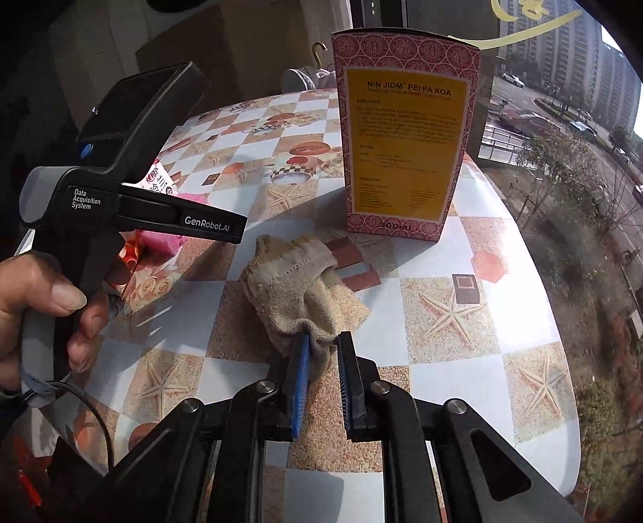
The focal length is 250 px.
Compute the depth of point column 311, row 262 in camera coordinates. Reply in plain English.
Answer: In this image, the depth of point column 311, row 262 is roughly 128mm.
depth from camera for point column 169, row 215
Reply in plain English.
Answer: In this image, the depth of point column 169, row 215 is roughly 101mm.
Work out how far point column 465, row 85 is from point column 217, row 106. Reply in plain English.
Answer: The Euclidean distance from point column 465, row 85 to point column 217, row 106 measures 1222mm.
